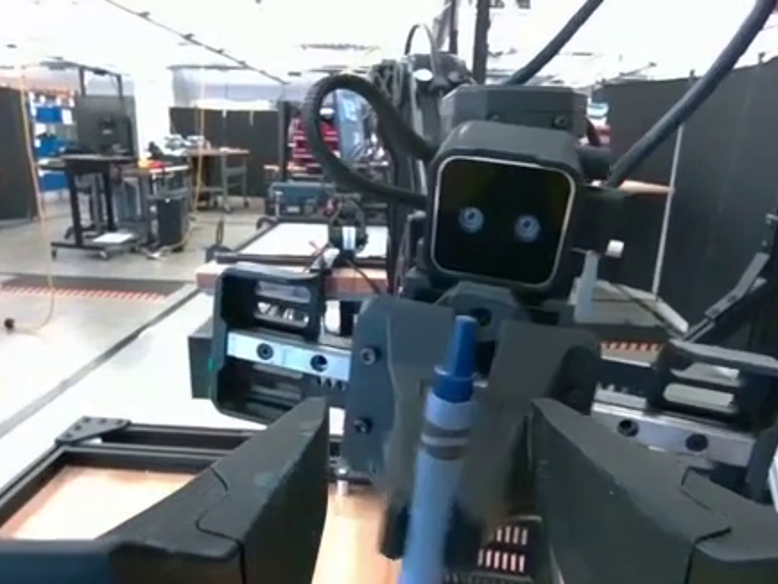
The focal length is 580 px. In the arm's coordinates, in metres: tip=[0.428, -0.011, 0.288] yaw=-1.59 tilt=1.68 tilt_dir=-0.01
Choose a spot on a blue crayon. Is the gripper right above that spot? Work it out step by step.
Blue crayon: at (436, 457)
Where the gripper would land: (432, 523)
Error right in the picture ≈ 0.001 m
Error up in the picture ≈ 0.011 m
Picture right, in the arm's axes = (cos(yaw), sin(yaw)) = (cos(-1.59), sin(-1.59)) = (-0.019, -1.000)
Picture up, in the arm's axes = (-sin(yaw), cos(yaw)) = (1.000, -0.019)
Move = error right · picture right + error up · picture up = 0.001 · (-0.019, -1.000) + 0.011 · (1.000, -0.019) = (0.011, -0.001) m
Target = tip + move = (0.428, -0.011) + (0.011, -0.001) = (0.439, -0.012) m
Length of the move = √(0.011² + (-0.001)²) = 0.011 m
Lined up (within 0.02 m)? 0.011 < 0.02, so yes
